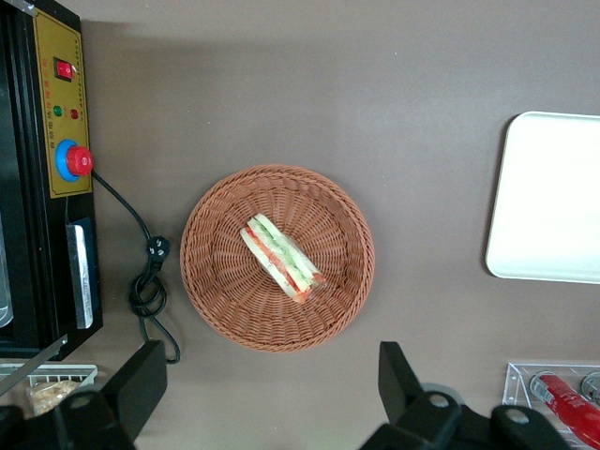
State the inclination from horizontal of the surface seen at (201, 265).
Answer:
60°
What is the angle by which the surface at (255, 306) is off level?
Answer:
6°
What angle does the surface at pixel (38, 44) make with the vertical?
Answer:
3°
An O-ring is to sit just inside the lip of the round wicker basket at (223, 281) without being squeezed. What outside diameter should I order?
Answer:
27.4cm
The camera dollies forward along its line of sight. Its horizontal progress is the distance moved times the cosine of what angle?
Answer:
79°
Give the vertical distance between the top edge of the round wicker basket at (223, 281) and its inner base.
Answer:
4.5cm
